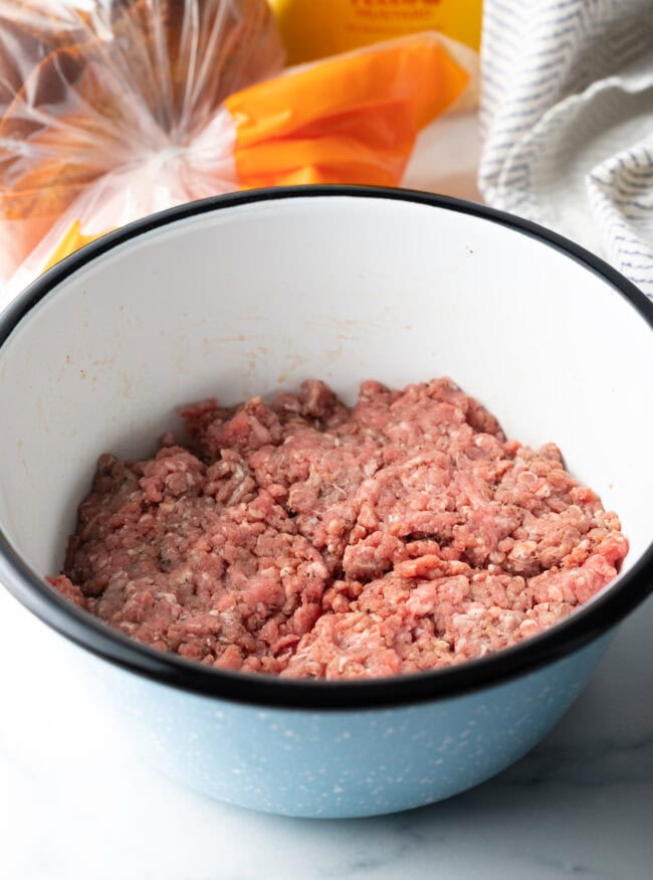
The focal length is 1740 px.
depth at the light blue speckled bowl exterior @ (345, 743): 46.6 centimeters
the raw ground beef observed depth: 57.6 centimeters
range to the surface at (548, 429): 61.3 centimeters
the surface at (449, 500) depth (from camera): 58.3 centimeters
